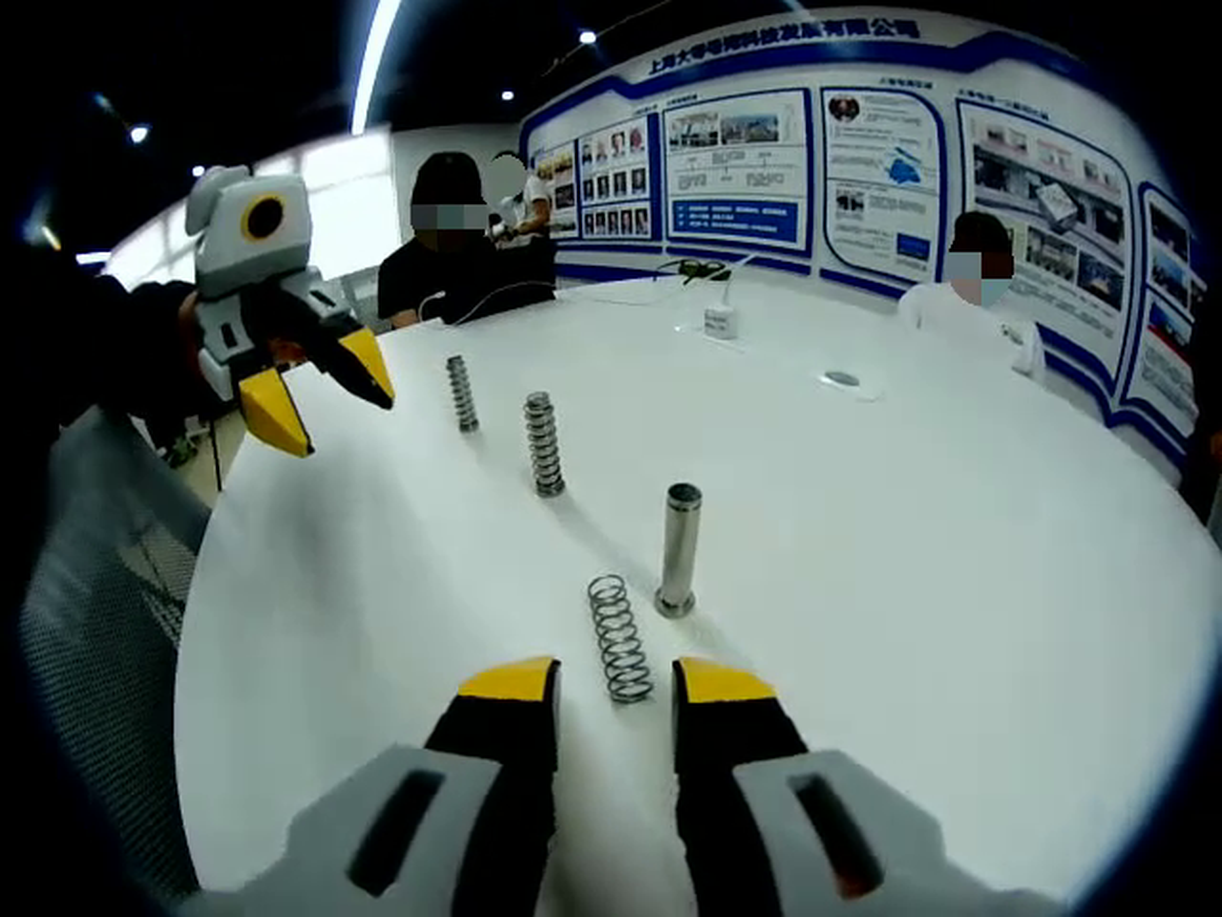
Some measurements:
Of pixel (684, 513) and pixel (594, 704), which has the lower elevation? Pixel (594, 704).
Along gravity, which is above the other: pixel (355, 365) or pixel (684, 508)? Pixel (355, 365).
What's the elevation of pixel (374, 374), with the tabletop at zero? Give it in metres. 0.086 meters.
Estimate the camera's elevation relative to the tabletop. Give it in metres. 0.134 meters.
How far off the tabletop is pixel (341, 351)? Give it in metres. 0.100 meters.
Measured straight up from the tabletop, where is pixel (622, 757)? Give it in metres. 0.000 meters.
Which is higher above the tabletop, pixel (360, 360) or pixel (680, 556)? Pixel (360, 360).
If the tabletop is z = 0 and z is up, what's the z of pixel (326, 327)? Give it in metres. 0.112 meters.
